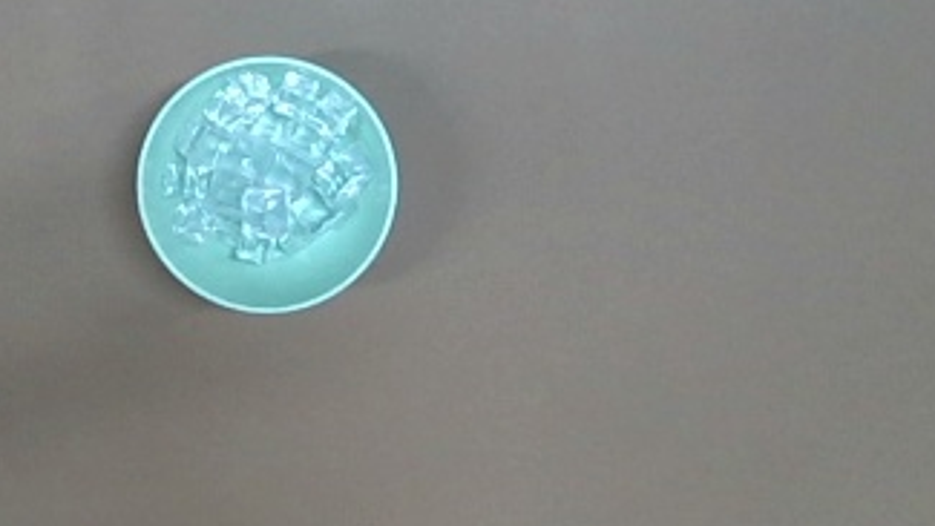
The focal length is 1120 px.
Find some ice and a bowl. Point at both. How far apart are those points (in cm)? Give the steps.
Ice: at (266, 176), depth ≈ 59.9 cm
Bowl: at (271, 283), depth ≈ 60.3 cm
Gap in the image plane ≈ 5.8 cm
Depth gap = 60.3 − 59.9 = 0.4 cm
Straight-line distance = √(gap in the image plane² + depth gap²) = √(5.8² + 0.4²) = 5.8 cm
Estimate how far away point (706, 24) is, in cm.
62.7
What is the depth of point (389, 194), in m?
0.584
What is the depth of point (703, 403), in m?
0.657
